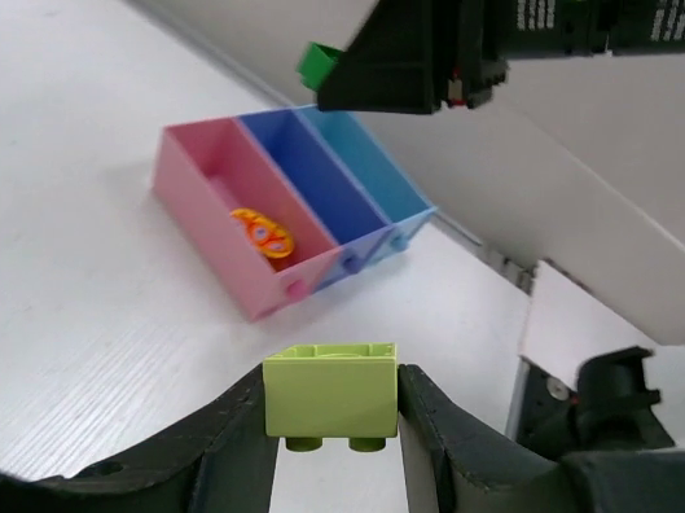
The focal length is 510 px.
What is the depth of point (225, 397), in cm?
11.3
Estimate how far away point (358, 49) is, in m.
0.28
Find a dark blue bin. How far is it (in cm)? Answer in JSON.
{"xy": [317, 174], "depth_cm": 52.3}
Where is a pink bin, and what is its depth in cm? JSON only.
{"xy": [193, 194], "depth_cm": 42.5}
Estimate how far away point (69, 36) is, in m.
0.52
